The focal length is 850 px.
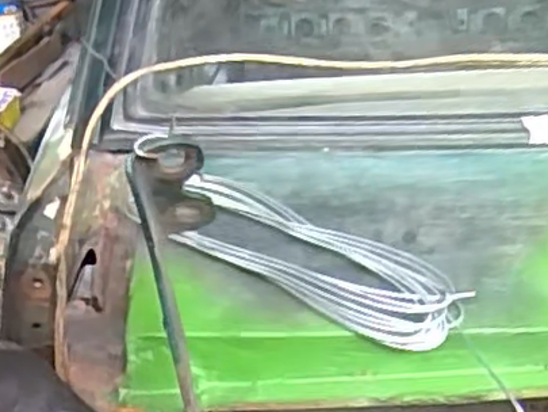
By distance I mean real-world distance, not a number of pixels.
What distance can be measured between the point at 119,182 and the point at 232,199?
105mm

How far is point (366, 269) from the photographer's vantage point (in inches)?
17.33

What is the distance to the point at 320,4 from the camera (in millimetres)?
584

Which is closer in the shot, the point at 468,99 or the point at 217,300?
the point at 217,300

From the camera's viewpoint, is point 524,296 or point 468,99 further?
point 468,99

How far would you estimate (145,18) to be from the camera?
612mm

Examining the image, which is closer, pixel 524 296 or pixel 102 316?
pixel 524 296

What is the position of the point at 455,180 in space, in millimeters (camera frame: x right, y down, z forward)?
(108, -15, 511)

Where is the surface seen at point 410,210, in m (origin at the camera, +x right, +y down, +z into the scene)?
(0.079, 0.002, 0.499)

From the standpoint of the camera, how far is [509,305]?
429mm

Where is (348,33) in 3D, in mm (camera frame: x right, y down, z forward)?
(50, -116, 570)

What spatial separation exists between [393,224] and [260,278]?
3.51 inches

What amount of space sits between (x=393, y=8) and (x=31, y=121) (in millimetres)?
1155

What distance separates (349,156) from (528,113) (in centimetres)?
11.1

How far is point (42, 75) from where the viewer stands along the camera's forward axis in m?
1.79

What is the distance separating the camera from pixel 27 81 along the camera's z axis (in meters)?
1.78

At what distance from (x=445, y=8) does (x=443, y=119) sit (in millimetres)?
115

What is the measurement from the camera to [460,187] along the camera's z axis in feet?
1.66

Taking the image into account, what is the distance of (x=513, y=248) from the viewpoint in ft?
1.52

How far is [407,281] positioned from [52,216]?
31.2 cm

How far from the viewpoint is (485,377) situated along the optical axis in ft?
1.39
